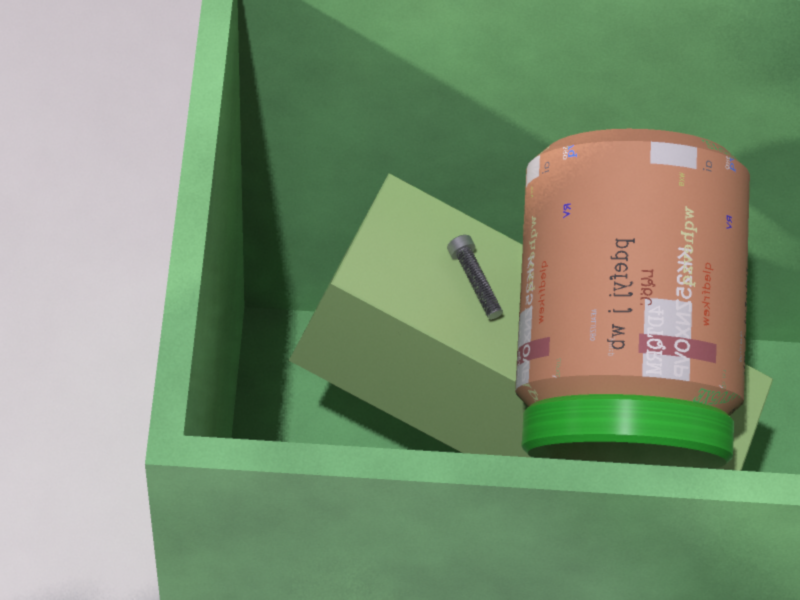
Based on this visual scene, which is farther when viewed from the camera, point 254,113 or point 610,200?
point 254,113

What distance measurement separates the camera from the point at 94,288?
2.914ft

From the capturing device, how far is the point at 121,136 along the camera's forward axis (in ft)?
3.056

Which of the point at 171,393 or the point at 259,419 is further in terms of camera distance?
the point at 259,419

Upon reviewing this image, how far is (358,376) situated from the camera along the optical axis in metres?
0.751

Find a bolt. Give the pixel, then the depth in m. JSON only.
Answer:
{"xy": [474, 274], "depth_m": 0.723}

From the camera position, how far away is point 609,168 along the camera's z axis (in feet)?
2.180

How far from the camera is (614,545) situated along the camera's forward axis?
0.630 meters

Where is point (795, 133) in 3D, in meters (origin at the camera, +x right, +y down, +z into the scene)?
(0.144, -0.061, 0.766)

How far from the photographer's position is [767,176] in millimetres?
789

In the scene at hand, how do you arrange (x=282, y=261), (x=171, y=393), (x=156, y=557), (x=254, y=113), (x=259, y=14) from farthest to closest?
(x=282, y=261)
(x=254, y=113)
(x=259, y=14)
(x=156, y=557)
(x=171, y=393)

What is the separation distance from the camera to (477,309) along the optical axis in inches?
28.56

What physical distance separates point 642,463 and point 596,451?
0.025 m

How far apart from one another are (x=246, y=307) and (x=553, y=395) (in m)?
0.249

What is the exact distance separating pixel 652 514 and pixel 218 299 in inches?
7.23

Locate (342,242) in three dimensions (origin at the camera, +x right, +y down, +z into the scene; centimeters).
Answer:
(-2.3, -2.3, 83.9)

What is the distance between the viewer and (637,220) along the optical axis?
659 millimetres
